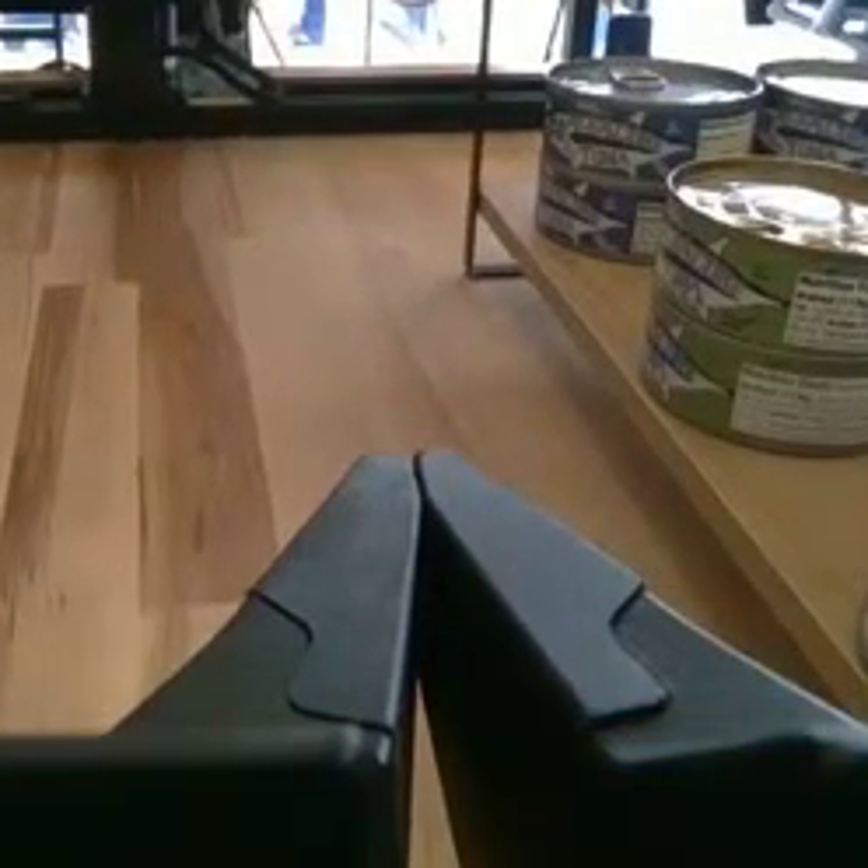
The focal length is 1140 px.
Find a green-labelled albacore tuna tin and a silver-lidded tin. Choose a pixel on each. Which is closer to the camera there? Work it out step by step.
Green-labelled albacore tuna tin: pixel (810, 250), depth: about 31.0 cm
Silver-lidded tin: pixel (649, 113), depth: about 43.5 cm
Compare the depths: 31.0 < 43.5
Answer: green-labelled albacore tuna tin
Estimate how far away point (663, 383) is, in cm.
35.3
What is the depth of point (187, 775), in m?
0.035
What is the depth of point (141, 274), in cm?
52.9
